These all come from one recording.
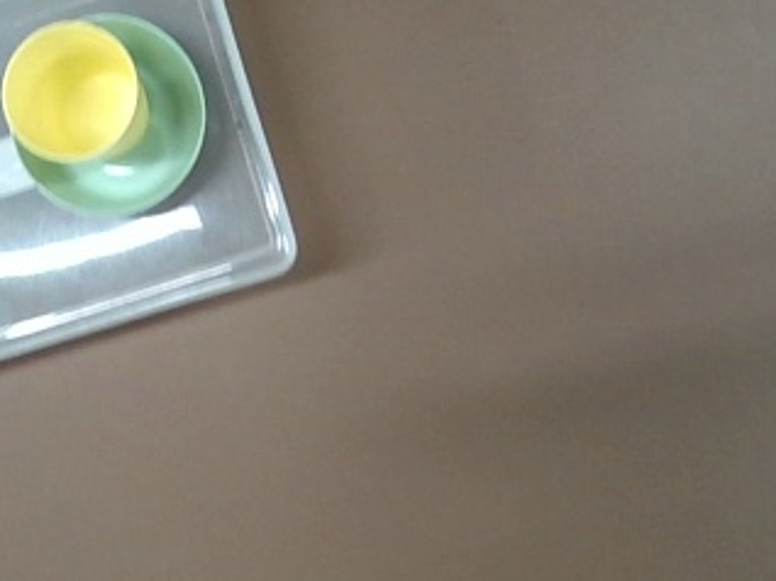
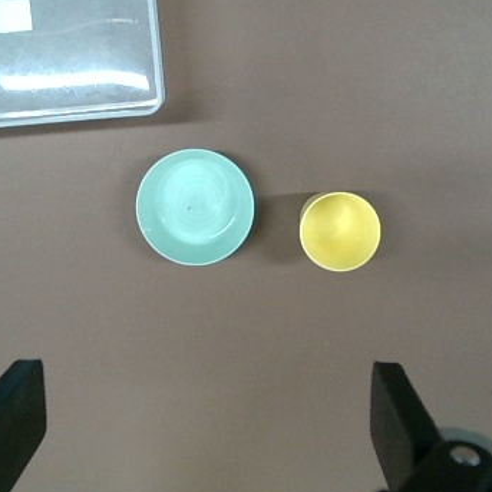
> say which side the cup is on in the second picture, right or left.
right
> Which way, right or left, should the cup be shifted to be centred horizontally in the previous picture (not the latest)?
right
